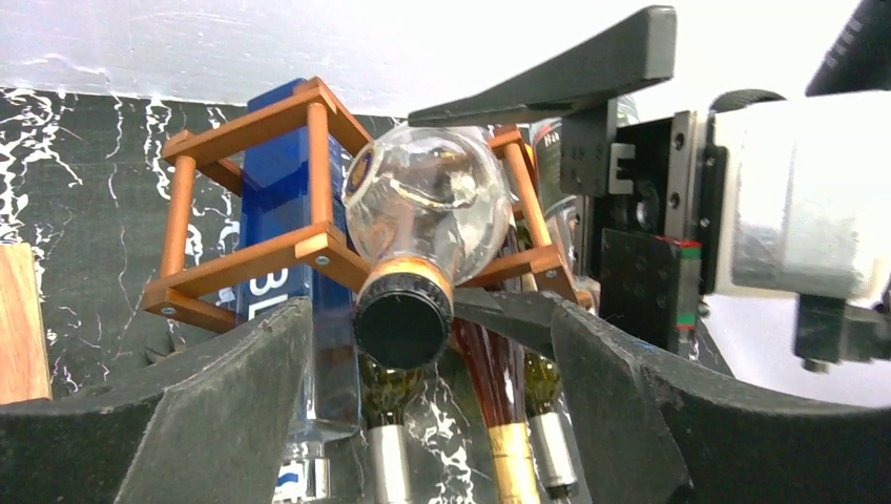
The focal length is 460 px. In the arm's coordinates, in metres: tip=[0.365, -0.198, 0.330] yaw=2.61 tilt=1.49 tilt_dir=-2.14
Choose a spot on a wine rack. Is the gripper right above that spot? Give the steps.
Wine rack: at (257, 257)
Where the gripper would land: (328, 419)
Error right in the picture ≈ -0.058 m
Error up in the picture ≈ 0.070 m
Picture right, in the arm's axes = (cos(yaw), sin(yaw)) = (cos(2.61), sin(2.61)) = (-0.862, 0.507)
Picture up, in the arm's axes = (-sin(yaw), cos(yaw)) = (-0.507, -0.862)
Move = error right × picture right + error up × picture up = -0.058 × (-0.862, 0.507) + 0.070 × (-0.507, -0.862) = (0.015, -0.090) m
Goal = tip + move = (0.365, -0.198) + (0.015, -0.090) = (0.380, -0.288) m
Distance to move = √(0.015² + (-0.090)²) = 0.091 m
Lined up (within 0.02 m)? 0.091 ≥ 0.02, so no
